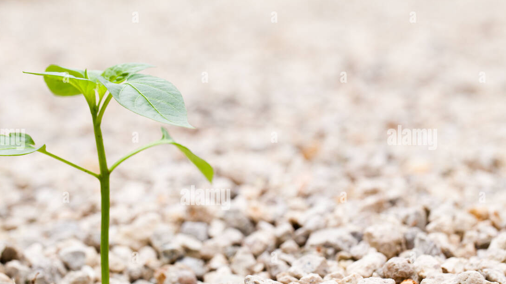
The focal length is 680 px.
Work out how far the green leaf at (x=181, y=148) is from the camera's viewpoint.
10.6 in
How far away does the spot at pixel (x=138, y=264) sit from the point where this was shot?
13.9 in
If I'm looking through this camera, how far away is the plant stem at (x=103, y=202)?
11.5 in
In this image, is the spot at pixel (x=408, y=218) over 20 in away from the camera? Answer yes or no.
no
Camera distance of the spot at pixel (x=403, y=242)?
13.3 in
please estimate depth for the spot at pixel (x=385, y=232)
13.3 in
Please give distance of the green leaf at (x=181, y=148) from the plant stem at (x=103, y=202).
1.8 in
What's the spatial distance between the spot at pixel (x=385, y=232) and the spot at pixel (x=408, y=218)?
1.2 in
